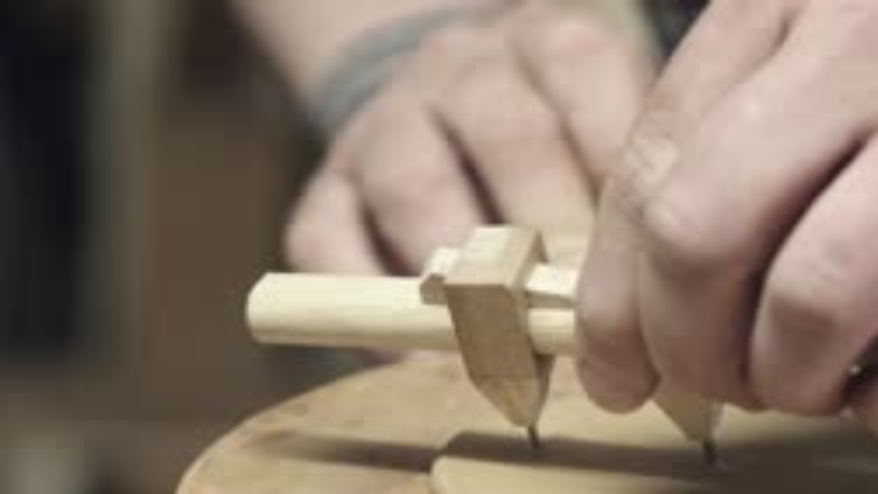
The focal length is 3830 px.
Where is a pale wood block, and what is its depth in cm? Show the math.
Position in the image: (498, 320)
Edges: (484, 229), (519, 425)
Size in the image = sqrt((519 - 484)^2 + (425 - 229)^2) = 199 px
Real size ≈ 4.7 cm
Distance from the camera = focal length * real size / size in the image = 3830 * 4.7 / 199 = 90.5 cm
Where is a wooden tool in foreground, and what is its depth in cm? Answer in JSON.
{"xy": [536, 327], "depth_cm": 91.1}
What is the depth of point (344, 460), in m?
0.951
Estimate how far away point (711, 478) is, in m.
0.930
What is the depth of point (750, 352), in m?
0.868
